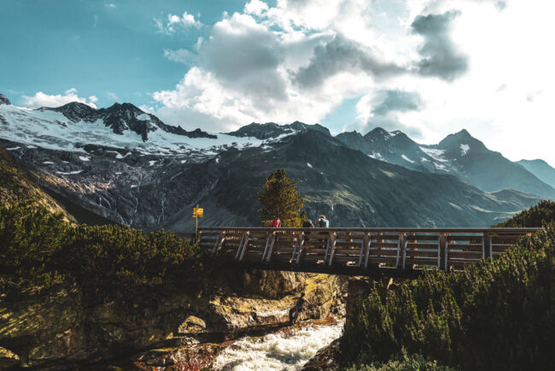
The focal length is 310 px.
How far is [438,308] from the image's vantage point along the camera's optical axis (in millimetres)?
8172

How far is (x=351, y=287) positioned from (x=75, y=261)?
11922 mm

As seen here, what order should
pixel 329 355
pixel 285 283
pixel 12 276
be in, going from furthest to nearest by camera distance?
pixel 285 283
pixel 329 355
pixel 12 276

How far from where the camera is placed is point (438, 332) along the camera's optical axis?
6430mm

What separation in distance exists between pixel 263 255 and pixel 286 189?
20.8 metres

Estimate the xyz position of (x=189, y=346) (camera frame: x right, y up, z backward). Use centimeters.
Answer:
(-401, -731, -1416)

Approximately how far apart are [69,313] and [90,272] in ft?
5.26

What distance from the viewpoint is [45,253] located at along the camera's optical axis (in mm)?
11742

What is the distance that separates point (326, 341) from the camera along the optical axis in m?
16.3

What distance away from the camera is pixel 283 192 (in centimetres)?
3634

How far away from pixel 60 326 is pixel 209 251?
22.8 feet

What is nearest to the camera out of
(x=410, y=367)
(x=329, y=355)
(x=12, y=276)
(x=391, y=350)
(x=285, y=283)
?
(x=410, y=367)

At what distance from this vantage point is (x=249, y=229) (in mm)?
17094

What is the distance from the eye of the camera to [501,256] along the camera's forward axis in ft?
29.3

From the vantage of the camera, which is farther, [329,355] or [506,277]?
[329,355]

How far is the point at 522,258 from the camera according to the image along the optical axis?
7.71 m

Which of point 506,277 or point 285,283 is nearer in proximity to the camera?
point 506,277

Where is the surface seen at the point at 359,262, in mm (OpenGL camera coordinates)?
(3589, -3363, -13719)

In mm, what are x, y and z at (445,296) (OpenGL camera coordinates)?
(4283, -2823, -7957)

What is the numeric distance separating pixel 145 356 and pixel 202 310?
309 cm

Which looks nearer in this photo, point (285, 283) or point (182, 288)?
point (182, 288)

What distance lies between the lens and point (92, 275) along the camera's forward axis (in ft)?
42.1

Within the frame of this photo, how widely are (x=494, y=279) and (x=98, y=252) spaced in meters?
13.5
